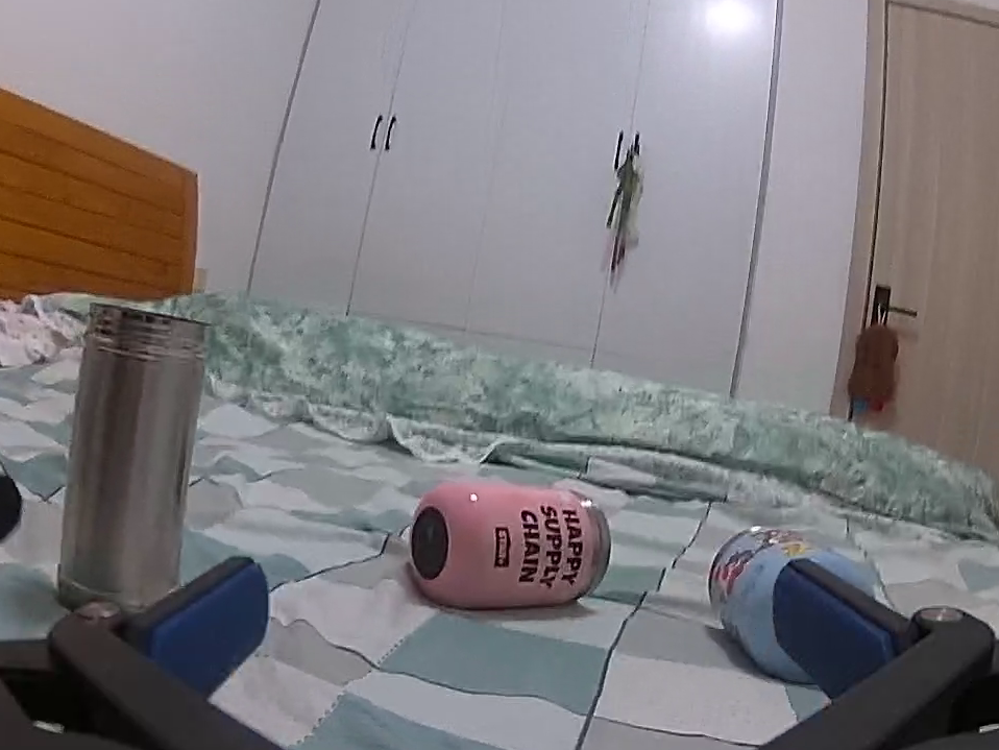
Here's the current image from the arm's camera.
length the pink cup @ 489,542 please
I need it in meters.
0.126 m
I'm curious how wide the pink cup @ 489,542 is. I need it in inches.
3.0 in
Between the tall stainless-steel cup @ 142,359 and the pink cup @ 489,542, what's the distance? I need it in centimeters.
22.3 cm
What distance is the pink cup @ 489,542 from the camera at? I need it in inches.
17.4 in
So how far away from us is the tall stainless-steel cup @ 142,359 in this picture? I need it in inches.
12.1 in
